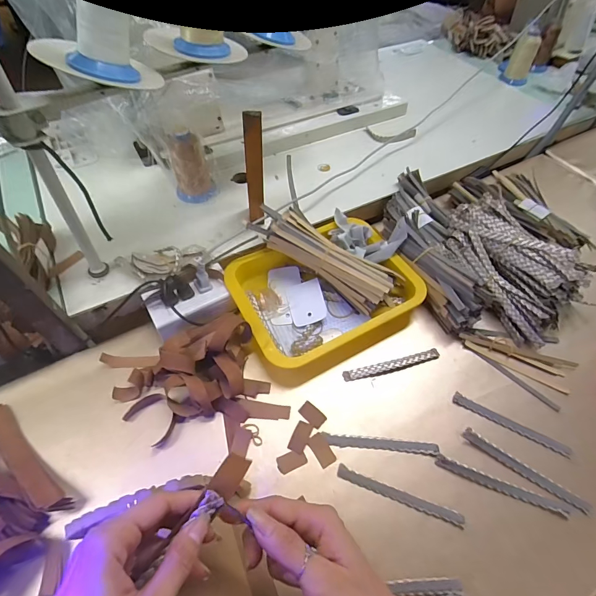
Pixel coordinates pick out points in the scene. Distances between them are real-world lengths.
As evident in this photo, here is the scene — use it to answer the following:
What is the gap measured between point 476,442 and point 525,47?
3.222ft

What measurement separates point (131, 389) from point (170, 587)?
0.932ft

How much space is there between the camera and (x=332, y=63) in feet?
2.475

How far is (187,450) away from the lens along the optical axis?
42.2 cm

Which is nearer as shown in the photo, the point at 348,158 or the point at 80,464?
the point at 80,464

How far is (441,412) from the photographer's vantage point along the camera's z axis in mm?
450

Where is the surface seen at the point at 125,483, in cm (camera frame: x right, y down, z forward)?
(-19.4, 20.9, 39.8)

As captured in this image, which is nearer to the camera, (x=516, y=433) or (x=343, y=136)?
(x=516, y=433)

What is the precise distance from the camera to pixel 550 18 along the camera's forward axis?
910 millimetres

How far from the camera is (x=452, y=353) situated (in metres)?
0.498

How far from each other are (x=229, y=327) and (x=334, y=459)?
0.656ft

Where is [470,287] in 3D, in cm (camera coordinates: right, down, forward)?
(23.6, -1.5, 48.1)

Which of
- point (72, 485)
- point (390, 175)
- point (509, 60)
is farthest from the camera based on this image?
point (509, 60)

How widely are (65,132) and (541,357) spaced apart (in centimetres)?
94.9

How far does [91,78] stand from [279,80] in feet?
1.721

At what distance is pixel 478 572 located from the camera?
35.4 centimetres

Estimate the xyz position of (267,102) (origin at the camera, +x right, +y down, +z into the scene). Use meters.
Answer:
(-0.068, -0.434, 0.784)

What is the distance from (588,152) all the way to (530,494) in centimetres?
86.7

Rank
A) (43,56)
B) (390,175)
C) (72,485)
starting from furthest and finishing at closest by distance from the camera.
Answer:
1. (390,175)
2. (72,485)
3. (43,56)

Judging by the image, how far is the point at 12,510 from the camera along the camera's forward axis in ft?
1.177

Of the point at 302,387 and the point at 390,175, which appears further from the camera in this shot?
the point at 390,175

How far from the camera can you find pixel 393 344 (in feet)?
1.659

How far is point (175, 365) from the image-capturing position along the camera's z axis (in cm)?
43.7
